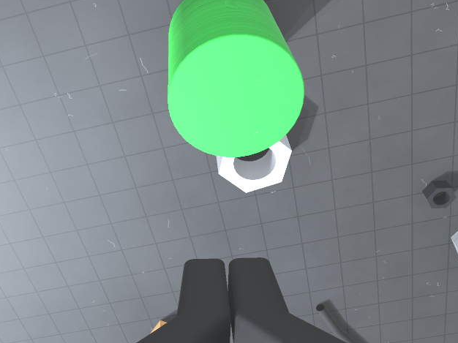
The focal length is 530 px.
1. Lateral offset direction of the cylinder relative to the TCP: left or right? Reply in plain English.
Relative to the end effector, the cylinder falls on the right.
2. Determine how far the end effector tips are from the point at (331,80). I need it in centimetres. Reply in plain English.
The point at (331,80) sits 20.7cm from the gripper's fingertips.
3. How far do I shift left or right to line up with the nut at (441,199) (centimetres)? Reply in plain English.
The lateral offset of the nut at (441,199) from the gripper fingertips is 16.2cm right.
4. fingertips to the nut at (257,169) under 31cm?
yes
